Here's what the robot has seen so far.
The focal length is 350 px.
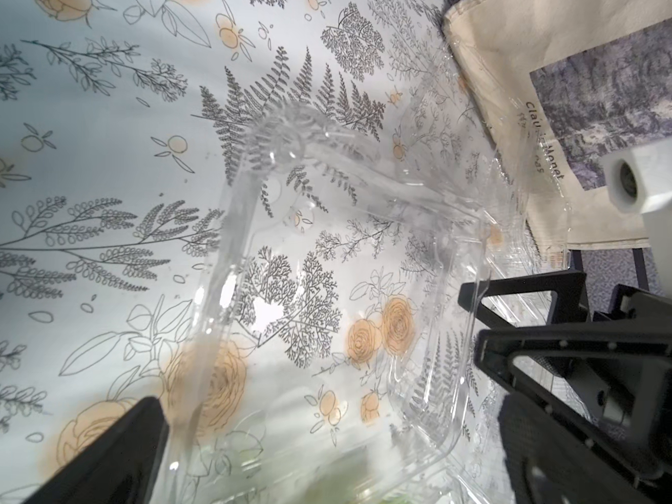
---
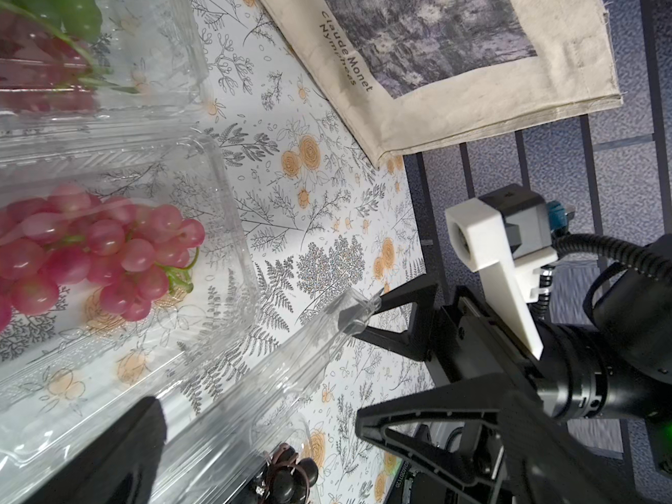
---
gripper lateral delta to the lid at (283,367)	0.042 m left
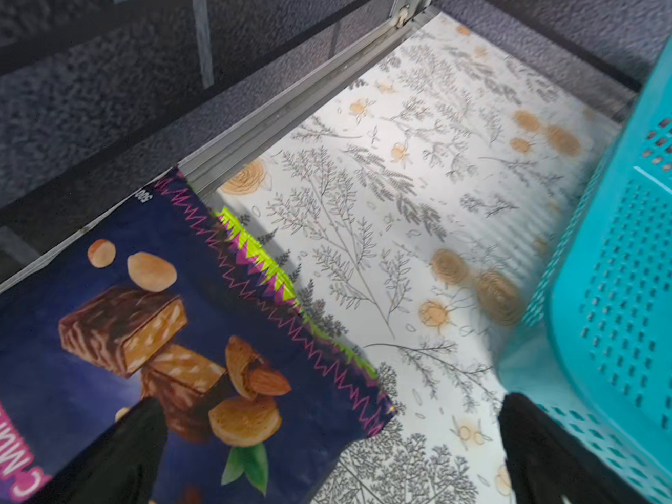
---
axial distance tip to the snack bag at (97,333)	0.052 m
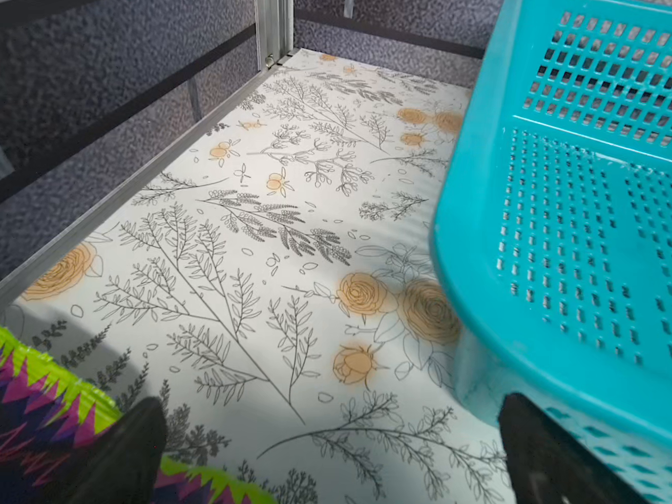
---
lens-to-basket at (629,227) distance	0.246 m
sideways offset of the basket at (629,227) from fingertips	0.215 m right
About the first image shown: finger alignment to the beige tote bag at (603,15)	0.246 m right, 0.097 m up
